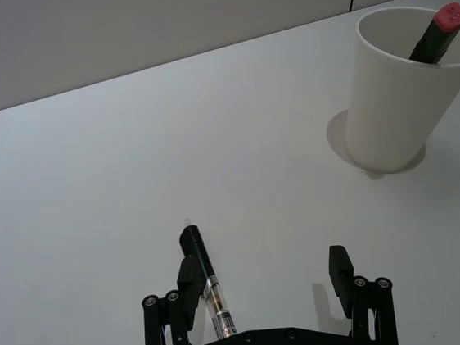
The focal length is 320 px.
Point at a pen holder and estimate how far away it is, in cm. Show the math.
Pixel: (393, 103)
Endpoints: (355, 50), (444, 114)
Span in the image = sqrt((444 - 355)**2 + (114 - 50)**2) = 110 px
Real span ~ 8.0 cm
Distance from the camera = focal length * real span / span in the image = 320 * 8.0 / 110 = 23.3 cm
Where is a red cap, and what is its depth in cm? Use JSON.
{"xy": [452, 15], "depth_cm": 16.3}
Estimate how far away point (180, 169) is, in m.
0.28
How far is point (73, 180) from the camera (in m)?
0.27
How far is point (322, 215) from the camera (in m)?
0.25
